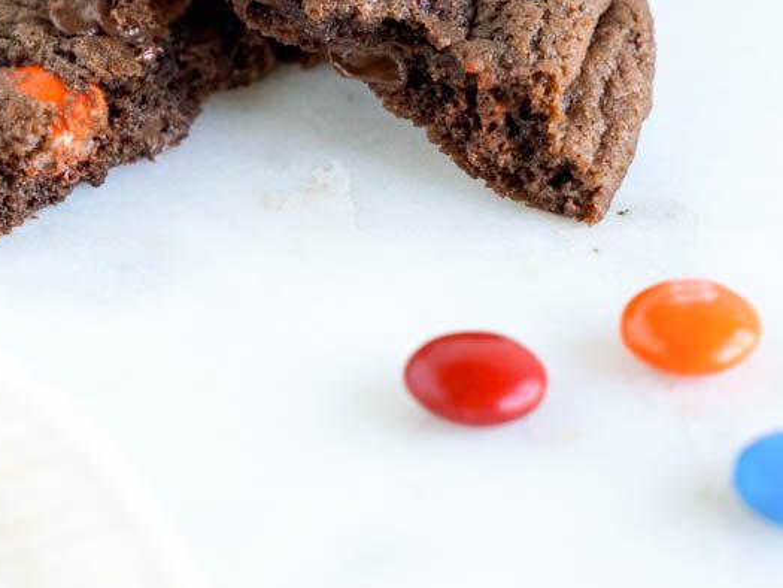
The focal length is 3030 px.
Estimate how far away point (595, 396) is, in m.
0.292
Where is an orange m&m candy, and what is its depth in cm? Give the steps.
Position in the image: (689, 327)
Edges: (621, 324), (759, 330)
Span in pixels = sqrt((759 - 621)^2 + (330 - 324)^2) = 138 px
Actual span ≈ 1.3 cm
Distance from the camera = focal length * actual span / span in pixels = 3030 * 1.3 / 138 = 28.5 cm
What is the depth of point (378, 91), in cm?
31.8
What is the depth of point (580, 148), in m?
0.307
